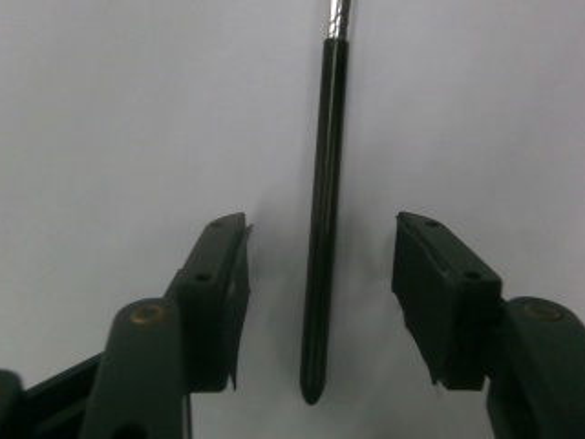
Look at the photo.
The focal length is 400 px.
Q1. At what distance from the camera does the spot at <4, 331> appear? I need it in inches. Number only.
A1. 4.8

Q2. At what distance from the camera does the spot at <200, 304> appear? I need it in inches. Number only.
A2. 2.7

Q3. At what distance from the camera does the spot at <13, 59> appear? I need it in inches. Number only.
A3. 4.7

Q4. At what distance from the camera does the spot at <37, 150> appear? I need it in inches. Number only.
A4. 4.7

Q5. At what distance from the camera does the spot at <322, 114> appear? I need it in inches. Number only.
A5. 4.5

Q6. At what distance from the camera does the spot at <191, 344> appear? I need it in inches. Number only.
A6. 2.8

